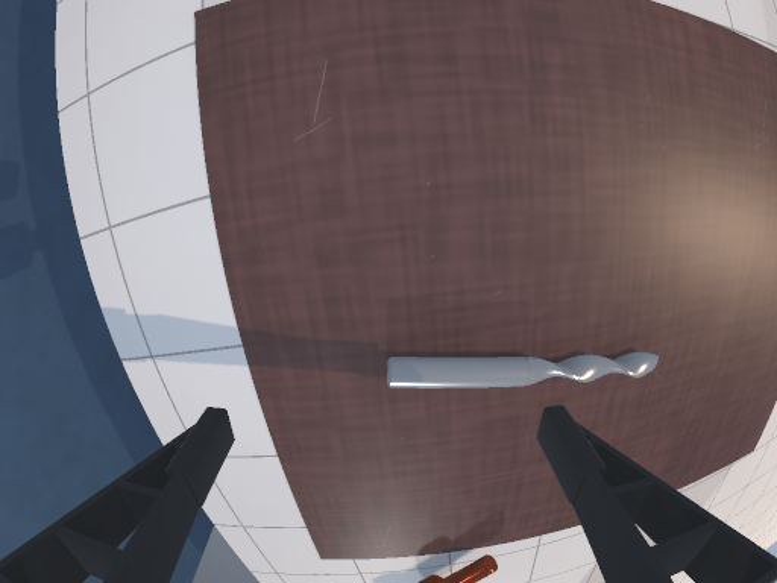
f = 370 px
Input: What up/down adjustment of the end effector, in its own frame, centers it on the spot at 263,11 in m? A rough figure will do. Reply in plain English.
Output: 0.12 meters up relative to the gripper axis.
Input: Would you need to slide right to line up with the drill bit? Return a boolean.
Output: true
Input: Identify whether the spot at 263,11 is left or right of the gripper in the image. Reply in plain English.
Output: That's left.
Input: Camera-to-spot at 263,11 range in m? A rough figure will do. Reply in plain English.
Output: It's about 0.09 meters away.
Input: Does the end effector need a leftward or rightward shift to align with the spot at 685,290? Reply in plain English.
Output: Easy: right.
